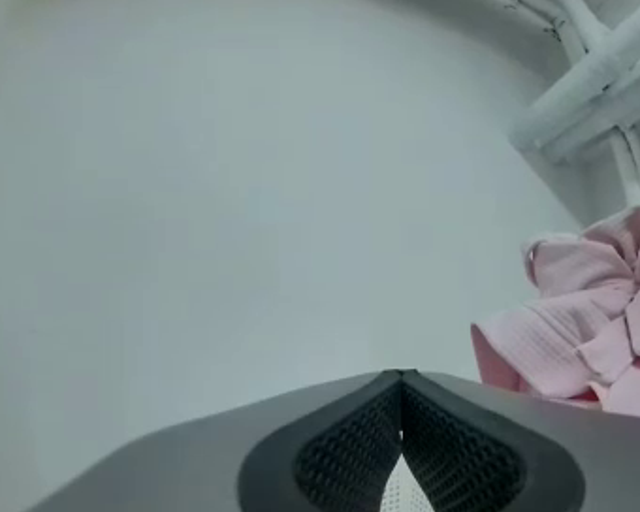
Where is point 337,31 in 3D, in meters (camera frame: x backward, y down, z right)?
(-1.001, -0.942, 0.024)

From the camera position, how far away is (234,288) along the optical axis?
0.788m

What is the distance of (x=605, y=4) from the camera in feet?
2.085

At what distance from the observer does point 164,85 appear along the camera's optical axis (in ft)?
2.978

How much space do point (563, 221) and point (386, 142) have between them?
2.773ft

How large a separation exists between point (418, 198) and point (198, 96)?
83.1cm

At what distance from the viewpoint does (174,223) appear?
2.662 feet

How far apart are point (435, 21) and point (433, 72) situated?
394 mm

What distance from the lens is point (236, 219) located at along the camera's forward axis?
32.29 inches

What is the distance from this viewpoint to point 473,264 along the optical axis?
84.2 cm

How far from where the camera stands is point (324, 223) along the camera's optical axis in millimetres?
833

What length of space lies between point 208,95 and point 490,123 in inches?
43.46

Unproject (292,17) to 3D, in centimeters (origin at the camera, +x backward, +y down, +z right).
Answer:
(-100.4, -99.7, -17.5)

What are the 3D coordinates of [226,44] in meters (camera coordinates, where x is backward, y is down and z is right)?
(-0.958, -0.800, -0.407)

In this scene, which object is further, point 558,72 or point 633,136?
point 558,72

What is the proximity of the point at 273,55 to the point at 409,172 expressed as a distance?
2.256 ft

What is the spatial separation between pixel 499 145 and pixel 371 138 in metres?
0.558

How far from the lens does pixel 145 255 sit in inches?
31.29

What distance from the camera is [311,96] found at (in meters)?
0.921

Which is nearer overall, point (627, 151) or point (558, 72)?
point (627, 151)

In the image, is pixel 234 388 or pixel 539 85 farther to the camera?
pixel 539 85
